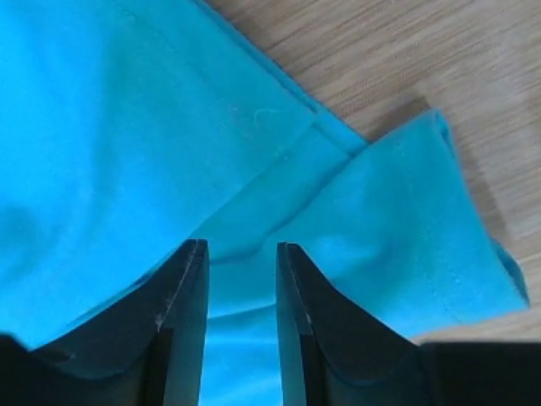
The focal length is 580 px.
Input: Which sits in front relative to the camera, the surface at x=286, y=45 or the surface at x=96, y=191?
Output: surface at x=286, y=45
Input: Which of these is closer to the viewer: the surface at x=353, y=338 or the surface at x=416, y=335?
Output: surface at x=353, y=338
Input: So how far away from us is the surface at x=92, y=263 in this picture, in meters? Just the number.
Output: 0.195
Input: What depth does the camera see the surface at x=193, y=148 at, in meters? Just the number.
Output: 0.171
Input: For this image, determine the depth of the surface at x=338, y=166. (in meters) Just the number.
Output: 0.169
